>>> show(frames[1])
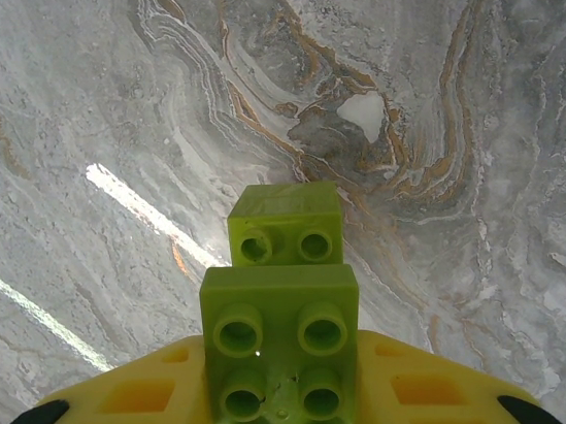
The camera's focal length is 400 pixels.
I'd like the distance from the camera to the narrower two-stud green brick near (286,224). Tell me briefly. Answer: I'd estimate 10.1cm.
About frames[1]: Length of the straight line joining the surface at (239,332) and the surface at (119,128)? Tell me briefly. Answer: It comes to 13.7cm.
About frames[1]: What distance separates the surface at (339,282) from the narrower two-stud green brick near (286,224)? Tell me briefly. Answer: ~2.7cm
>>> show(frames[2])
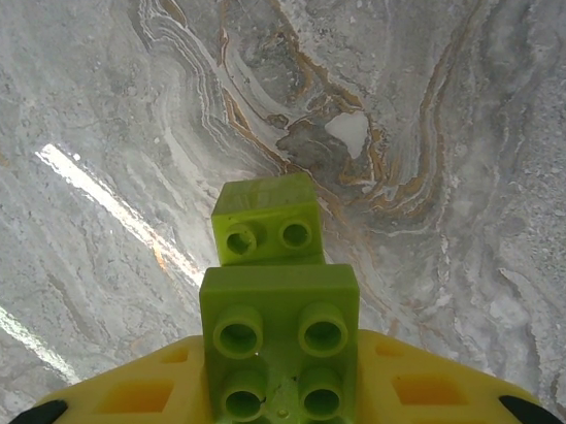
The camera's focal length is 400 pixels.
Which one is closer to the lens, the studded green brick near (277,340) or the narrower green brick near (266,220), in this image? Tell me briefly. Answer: the studded green brick
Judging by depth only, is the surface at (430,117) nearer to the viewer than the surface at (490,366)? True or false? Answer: true
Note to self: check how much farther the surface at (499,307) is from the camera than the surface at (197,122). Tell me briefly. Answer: 3.6cm, approximately.
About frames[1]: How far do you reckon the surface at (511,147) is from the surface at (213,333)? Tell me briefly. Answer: 15.7cm
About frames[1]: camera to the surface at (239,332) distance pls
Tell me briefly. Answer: Maybe 8.0cm.
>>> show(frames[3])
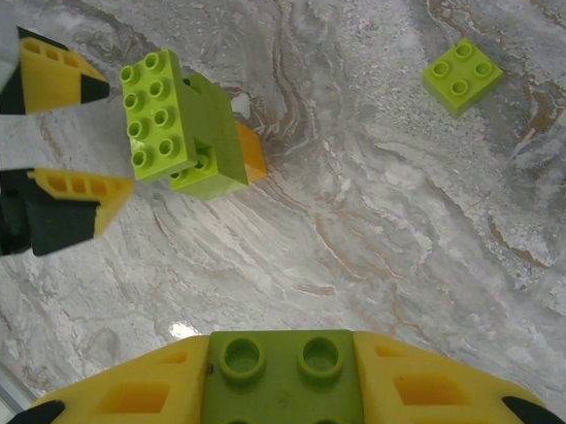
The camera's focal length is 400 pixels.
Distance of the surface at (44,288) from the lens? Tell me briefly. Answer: Close to 35.0cm.
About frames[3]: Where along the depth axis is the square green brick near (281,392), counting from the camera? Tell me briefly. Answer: 7.5cm, roughly.
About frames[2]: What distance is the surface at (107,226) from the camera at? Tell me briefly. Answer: I'd say 19.7cm.
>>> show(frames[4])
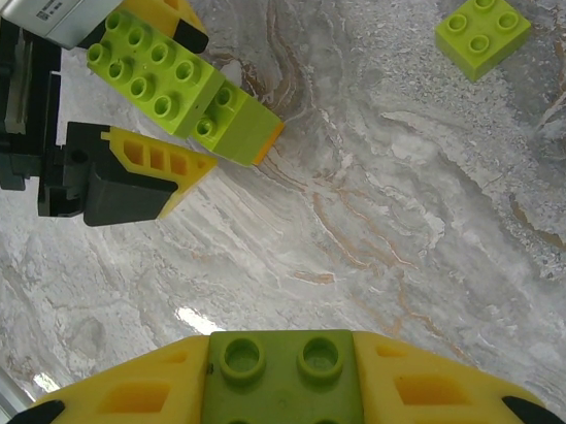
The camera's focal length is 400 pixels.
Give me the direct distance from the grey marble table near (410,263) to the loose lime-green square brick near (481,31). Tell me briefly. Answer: Looks like 12.4cm.
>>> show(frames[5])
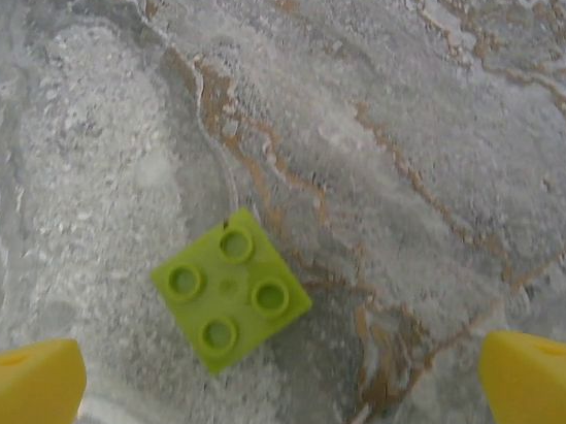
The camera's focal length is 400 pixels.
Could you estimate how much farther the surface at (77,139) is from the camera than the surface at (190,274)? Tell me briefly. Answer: 2.8cm more distance.
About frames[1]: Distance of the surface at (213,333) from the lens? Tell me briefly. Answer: Approximately 7.6cm.
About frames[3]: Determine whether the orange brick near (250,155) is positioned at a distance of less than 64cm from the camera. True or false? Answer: true
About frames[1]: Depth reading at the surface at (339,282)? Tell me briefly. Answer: 7.9cm or so.
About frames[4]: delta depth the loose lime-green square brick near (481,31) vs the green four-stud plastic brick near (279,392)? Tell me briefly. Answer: The loose lime-green square brick near (481,31) sits 12.5cm further back.
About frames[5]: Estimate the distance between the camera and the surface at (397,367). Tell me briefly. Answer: I'd say 11.8cm.
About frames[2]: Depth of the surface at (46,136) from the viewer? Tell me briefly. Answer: I'd say 18.2cm.
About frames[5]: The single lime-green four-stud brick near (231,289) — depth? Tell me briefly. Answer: Looks like 10.4cm.
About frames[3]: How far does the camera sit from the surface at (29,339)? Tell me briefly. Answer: Looks like 34.9cm.
